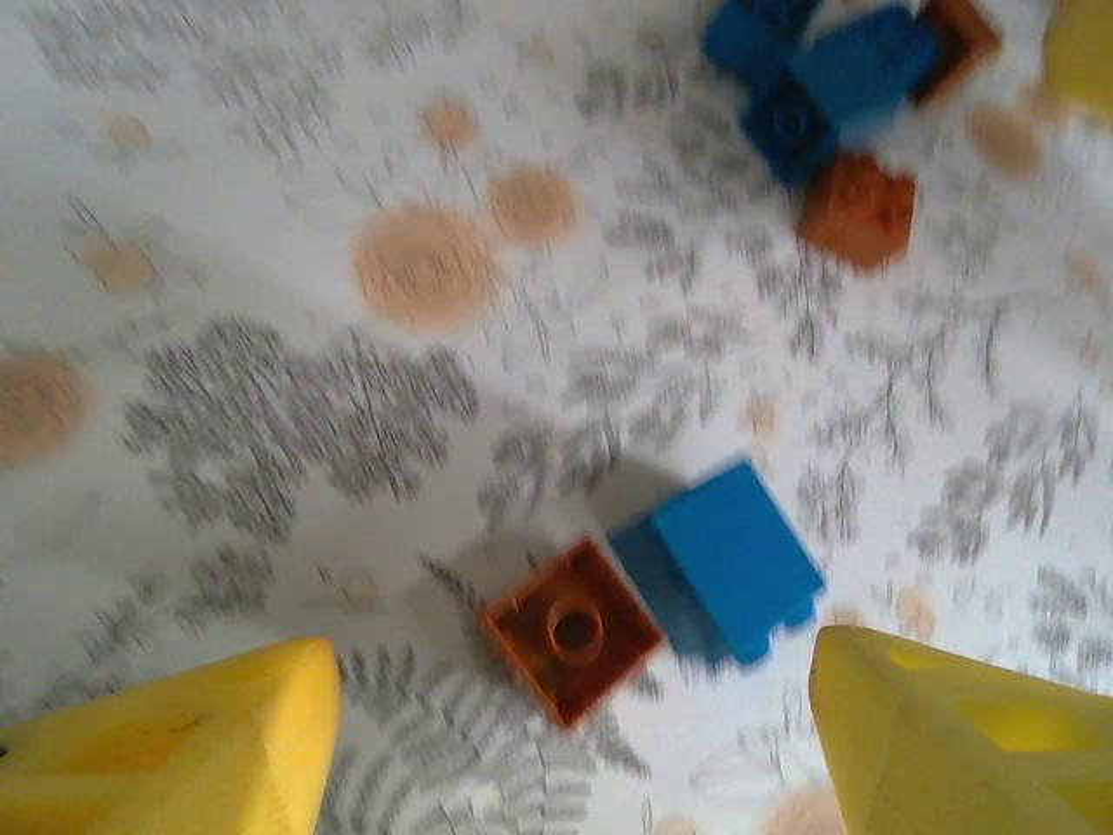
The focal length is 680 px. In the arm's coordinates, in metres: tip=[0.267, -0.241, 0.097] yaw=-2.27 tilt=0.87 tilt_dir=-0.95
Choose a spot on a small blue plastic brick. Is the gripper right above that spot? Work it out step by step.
Small blue plastic brick: pixel (752, 35)
Spot straight below the gripper: (484, 679)
Offset right in the image ≈ 0.087 m
Offset up in the image ≈ 0.215 m
Image right, in the arm's axes = (cos(yaw), sin(yaw)) = (cos(-2.27), sin(-2.27)) = (-0.644, -0.765)
Image up, in the arm's axes = (-sin(yaw), cos(yaw)) = (0.765, -0.644)
Move = offset right × image right + offset up × image up = 0.087 × (-0.644, -0.765) + 0.215 × (0.765, -0.644) = (0.108, -0.205) m
New position = tip + move = (0.267, -0.241) + (0.108, -0.205) = (0.375, -0.446) m
Distance to move = √(0.108² + (-0.205)²) = 0.232 m
Lined up (within 0.02 m)? 0.232 ≥ 0.02, so no
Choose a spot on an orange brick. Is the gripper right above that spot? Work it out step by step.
Orange brick: pixel (574, 630)
Spot straight below the gripper: (484, 679)
Offset right in the image ≈ 0.019 m
Offset up in the image ≈ 0.010 m
Image right, in the arm's axes = (cos(yaw), sin(yaw)) = (cos(-2.27), sin(-2.27)) = (-0.644, -0.765)
Image up, in the arm's axes = (-sin(yaw), cos(yaw)) = (0.765, -0.644)
Move = offset right × image right + offset up × image up = 0.019 × (-0.644, -0.765) + 0.010 × (0.765, -0.644) = (-0.005, -0.021) m
New position = tip + move = (0.267, -0.241) + (-0.005, -0.021) = (0.262, -0.262) m
Distance to move = √((-0.005)² + (-0.021)²) = 0.022 m
Lined up (within 0.02 m)? 0.022 ≥ 0.02, so no
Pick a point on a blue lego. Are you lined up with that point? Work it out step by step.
Blue lego: pixel (720, 569)
Spot straight below the gripper: (484, 679)
Offset right in the image ≈ 0.050 m
Offset up in the image ≈ 0.023 m
Image right, in the arm's axes = (cos(yaw), sin(yaw)) = (cos(-2.27), sin(-2.27)) = (-0.644, -0.765)
Image up, in the arm's axes = (-sin(yaw), cos(yaw)) = (0.765, -0.644)
Move = offset right × image right + offset up × image up = 0.050 × (-0.644, -0.765) + 0.023 × (0.765, -0.644) = (-0.015, -0.053) m
New position = tip + move = (0.267, -0.241) + (-0.015, -0.053) = (0.252, -0.294) m
Distance to move = √((-0.015)² + (-0.053)²) = 0.055 m
Lined up (within 0.02 m)? 0.055 ≥ 0.02, so no
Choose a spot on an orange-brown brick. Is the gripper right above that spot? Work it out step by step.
Orange-brown brick: pixel (859, 207)
Spot straight below the gripper: (484, 679)
Offset right in the image ≈ 0.117 m
Offset up in the image ≈ 0.144 m
Image right, in the arm's axes = (cos(yaw), sin(yaw)) = (cos(-2.27), sin(-2.27)) = (-0.644, -0.765)
Image up, in the arm's axes = (-sin(yaw), cos(yaw)) = (0.765, -0.644)
Move = offset right × image right + offset up × image up = 0.117 × (-0.644, -0.765) + 0.144 × (0.765, -0.644) = (0.035, -0.182) m
New position = tip + move = (0.267, -0.241) + (0.035, -0.182) = (0.302, -0.423) m
Distance to move = √(0.035² + (-0.182)²) = 0.185 m
Lined up (within 0.02 m)? 0.185 ≥ 0.02, so no
